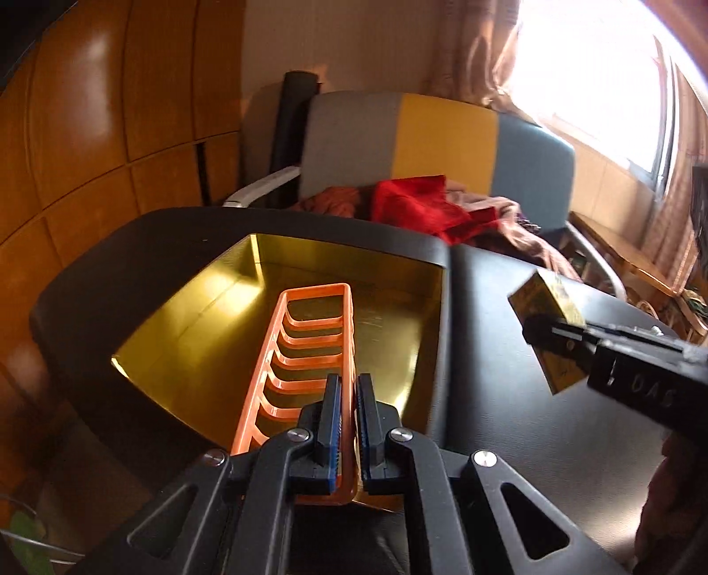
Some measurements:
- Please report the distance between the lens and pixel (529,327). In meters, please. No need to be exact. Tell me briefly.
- It's 0.13 metres away.
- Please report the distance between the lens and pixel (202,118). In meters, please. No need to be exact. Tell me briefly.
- It's 0.90 metres away.
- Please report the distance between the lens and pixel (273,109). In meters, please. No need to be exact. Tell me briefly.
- It's 1.10 metres away.
